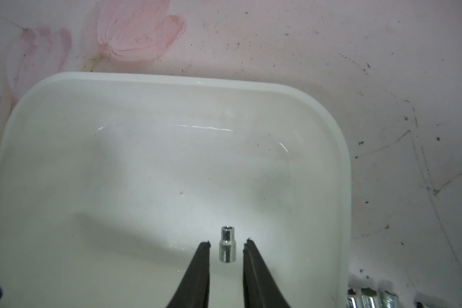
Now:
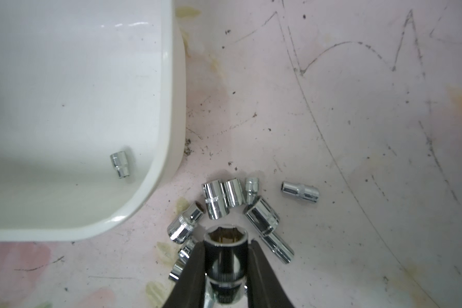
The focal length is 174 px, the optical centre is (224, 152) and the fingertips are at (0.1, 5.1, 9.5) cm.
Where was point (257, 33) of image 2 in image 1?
[390, 148]
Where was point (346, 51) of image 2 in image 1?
out of view
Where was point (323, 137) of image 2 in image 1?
[458, 259]
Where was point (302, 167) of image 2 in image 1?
[436, 286]
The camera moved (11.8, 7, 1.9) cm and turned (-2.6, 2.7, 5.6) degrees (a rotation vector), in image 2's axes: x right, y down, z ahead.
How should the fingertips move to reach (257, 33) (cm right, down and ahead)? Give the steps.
In image 1: (390, 148)
Lens distortion: small
Without the rotation = (390, 148) rotated by (2.6, -2.7, -5.6) degrees = (374, 125)
Parallax in x = 374 - 257 = 117 px
Pixels from centre = 374 - 224 = 150 px
Depth = (focal length × move right - pixels from centre × move ahead) / parallax = (174 × 11.8 - 150 × 1.9) / 117 = (2053.2 - 285) / 117 = 1768.2 / 117 = 15.1 cm
Right of the camera ≈ 2.8 cm
Down from the camera ≈ -9.7 cm
From the fingertips = (right, down, depth) - fingertips = (2.8, -9.7, 15.1) - (0.1, 5.1, 9.5) = (2.7, -14.8, 5.6) cm
Between the fingers? no
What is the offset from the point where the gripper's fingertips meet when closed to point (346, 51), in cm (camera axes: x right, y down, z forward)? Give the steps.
In image 1: out of view, so can't triangulate
Depth ≈ 14.4 cm
Right of the camera ≈ 10.2 cm
Down from the camera ≈ -7.8 cm
From the fingertips = (right, down, depth) - fingertips = (10.2, -7.8, 14.4) - (0.1, 5.1, 9.5) = (10.1, -12.9, 4.9) cm
Between the fingers? no
